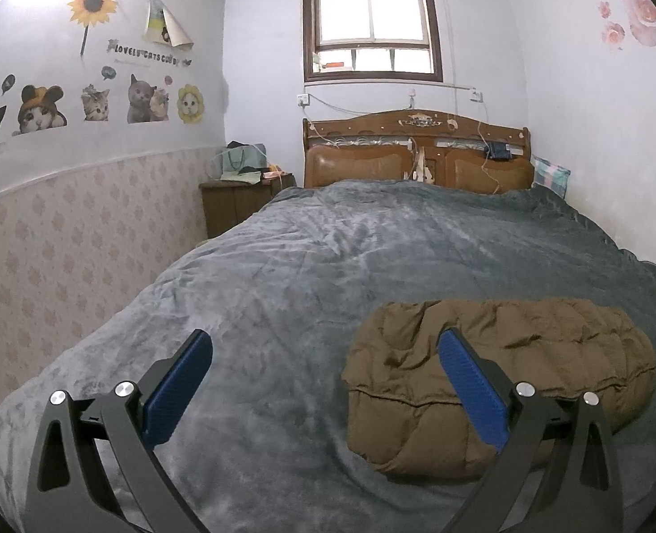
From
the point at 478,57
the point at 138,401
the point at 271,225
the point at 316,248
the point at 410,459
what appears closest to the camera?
the point at 138,401

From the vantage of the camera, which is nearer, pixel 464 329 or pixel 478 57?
pixel 464 329

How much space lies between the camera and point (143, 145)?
1262mm

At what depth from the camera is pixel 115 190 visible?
1123 millimetres

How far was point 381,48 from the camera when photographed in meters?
1.710

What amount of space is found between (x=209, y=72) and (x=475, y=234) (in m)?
2.279

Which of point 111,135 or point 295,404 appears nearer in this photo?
point 295,404

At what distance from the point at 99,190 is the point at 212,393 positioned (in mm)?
1331

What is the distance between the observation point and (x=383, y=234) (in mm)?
1050

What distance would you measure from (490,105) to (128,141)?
255.2cm

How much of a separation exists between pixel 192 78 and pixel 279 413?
7.307ft

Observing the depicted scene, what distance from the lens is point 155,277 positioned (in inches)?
60.10

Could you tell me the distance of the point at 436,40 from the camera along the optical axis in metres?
1.497

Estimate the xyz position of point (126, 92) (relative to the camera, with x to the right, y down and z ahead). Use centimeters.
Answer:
(-114.6, -98.1, 99.8)

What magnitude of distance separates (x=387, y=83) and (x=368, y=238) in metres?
1.548

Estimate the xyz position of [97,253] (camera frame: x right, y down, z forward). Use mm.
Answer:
(-1189, -56, 1047)

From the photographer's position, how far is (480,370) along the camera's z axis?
0.254 ft

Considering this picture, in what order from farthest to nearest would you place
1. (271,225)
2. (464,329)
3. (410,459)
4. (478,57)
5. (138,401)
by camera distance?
(478,57) > (271,225) > (464,329) > (410,459) > (138,401)

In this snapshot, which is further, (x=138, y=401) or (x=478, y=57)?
(x=478, y=57)

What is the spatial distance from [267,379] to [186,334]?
21.5 cm

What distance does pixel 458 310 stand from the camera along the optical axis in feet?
1.261

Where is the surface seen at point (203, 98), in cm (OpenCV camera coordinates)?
(-99.1, -133.9, 172.2)

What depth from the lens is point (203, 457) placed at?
252 mm
